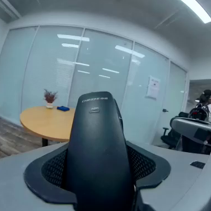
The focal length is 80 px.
How far away from the viewer does pixel <140, 82> sit in feet? Say it as you would aloud.
six feet

How far away from the viewer does the potted plant at pixel <49, 97> sit in feet? Say it as you would aloud.
three feet

How far away from the viewer does pixel <156, 113> sit in feet? Say it as you would aloud.
six feet

How far away from the viewer does pixel <38, 108> sit in feet? Say it as you would aloud.
three feet

How far away from the viewer does pixel <76, 91> sit in feet? Say it as you would aloud.
five feet

How far away from the viewer does pixel <53, 59> sit in feet? Say it as you would aloud.
four feet

Please determine how far apart pixel <166, 51> and the potted plant at pixel <49, 97> are. Use feet. Say it as you would aloud.
nine feet

